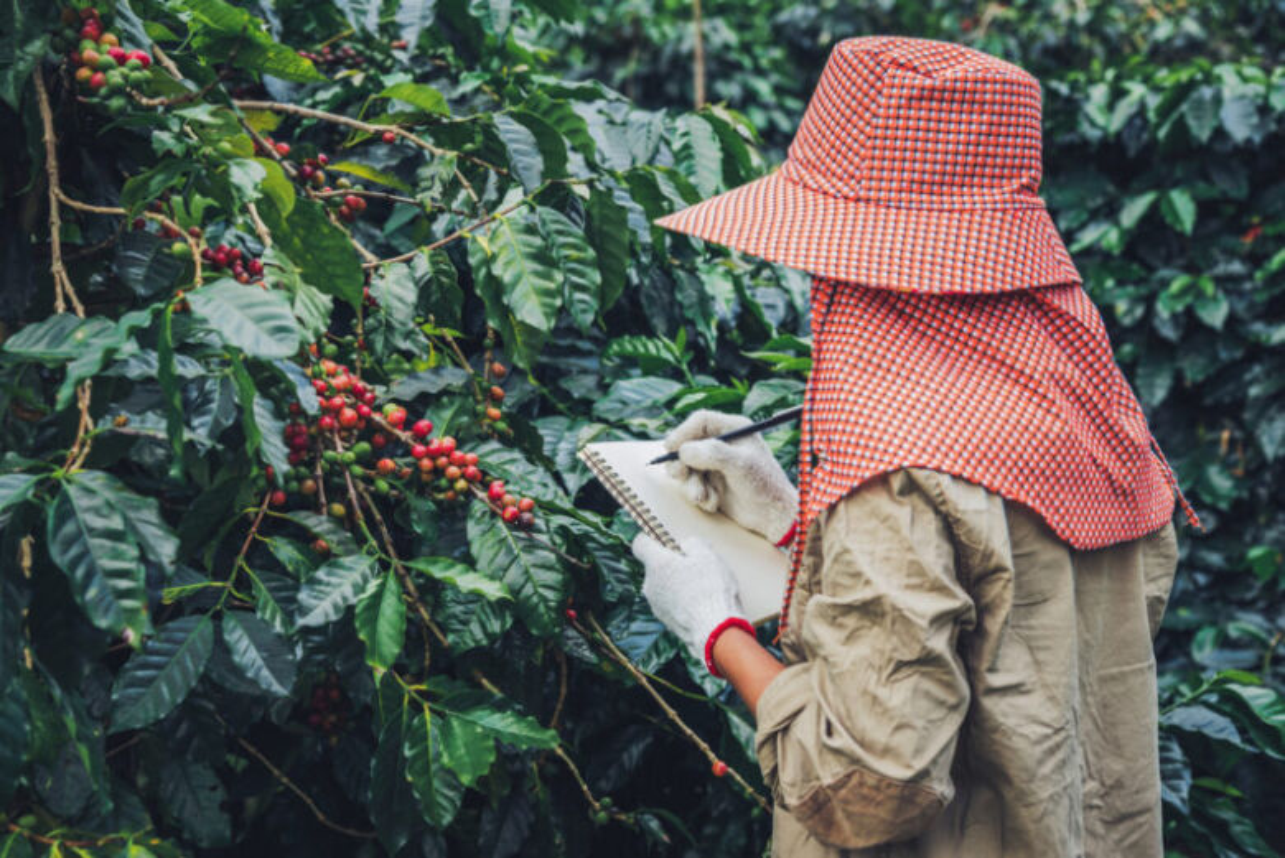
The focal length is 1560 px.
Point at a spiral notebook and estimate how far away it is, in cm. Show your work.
Pixel: (689, 521)
Edges: (590, 443), (783, 595)
Size in the image = √((783 - 590)² + (595 - 443)²) = 246 px
Actual size ≈ 22.2 cm
Distance from the camera = focal length × actual size / size in the image = 1560 × 22.2 / 246 = 140.8 cm
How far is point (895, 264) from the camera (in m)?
1.177
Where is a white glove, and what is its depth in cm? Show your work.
Pixel: (732, 473)
Edges: (679, 427), (791, 524)
Size in the image = √((791 - 679)² + (524 - 427)²) = 148 px
Actual size ≈ 13.6 cm
Distance from the camera = focal length × actual size / size in the image = 1560 × 13.6 / 148 = 143.4 cm
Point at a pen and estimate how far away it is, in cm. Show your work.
Pixel: (745, 430)
Edges: (648, 463), (801, 410)
Size in the image = √((801 - 648)² + (463 - 410)²) = 162 px
Actual size ≈ 14.8 cm
Distance from the camera = focal length × actual size / size in the image = 1560 × 14.8 / 162 = 142.5 cm
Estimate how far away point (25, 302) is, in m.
1.290
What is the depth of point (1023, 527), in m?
1.180
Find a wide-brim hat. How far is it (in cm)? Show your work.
Pixel: (905, 178)
Edges: (658, 221), (1040, 162)
Size in the image = √((1040 - 658)² + (221 - 162)²) = 387 px
Actual size ≈ 29.9 cm
Distance from the camera = focal length × actual size / size in the image = 1560 × 29.9 / 387 = 120.5 cm
